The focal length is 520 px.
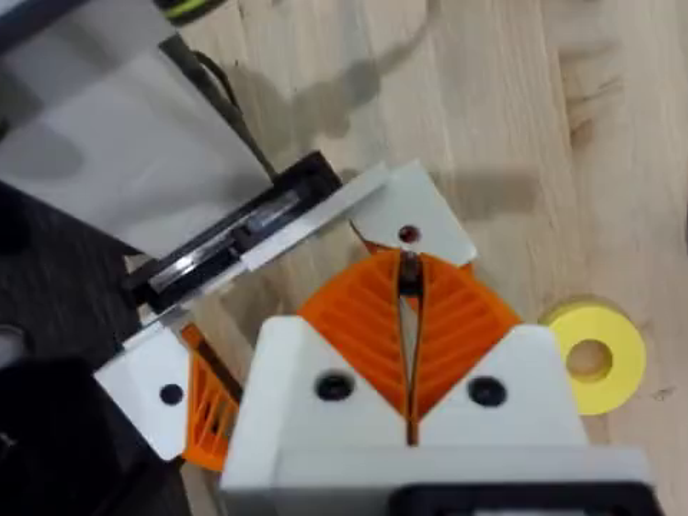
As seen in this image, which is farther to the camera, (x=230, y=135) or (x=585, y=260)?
(x=585, y=260)

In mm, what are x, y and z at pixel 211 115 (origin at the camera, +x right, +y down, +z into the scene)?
(-45, -49, 183)

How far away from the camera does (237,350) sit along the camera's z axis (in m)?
0.436

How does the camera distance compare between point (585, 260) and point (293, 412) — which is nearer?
point (293, 412)

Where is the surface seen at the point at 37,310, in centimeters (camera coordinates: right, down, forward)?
(-72.9, 12.5, 133.3)

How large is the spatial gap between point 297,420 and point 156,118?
10.1 centimetres

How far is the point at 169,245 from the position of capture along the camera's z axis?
0.703 ft

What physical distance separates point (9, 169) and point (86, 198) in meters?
0.025

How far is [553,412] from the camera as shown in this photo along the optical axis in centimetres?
12.1

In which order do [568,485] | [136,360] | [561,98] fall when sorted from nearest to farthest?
[568,485] < [136,360] < [561,98]

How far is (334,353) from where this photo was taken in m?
0.144

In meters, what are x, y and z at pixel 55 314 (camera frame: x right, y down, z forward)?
(-0.689, 0.136, 1.332)

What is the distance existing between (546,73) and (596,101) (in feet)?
0.145

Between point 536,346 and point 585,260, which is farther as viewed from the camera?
point 585,260

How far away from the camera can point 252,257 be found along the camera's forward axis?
222 millimetres

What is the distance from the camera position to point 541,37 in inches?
14.95

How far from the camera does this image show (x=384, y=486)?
10.1 centimetres

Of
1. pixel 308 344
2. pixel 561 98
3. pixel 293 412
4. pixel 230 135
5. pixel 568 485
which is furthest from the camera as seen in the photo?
pixel 561 98

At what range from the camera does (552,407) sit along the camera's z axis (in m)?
0.122

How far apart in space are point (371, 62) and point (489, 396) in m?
0.321

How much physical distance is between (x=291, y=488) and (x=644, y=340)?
1.296 ft

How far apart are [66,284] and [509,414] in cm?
138.5

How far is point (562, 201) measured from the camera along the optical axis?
1.298 feet
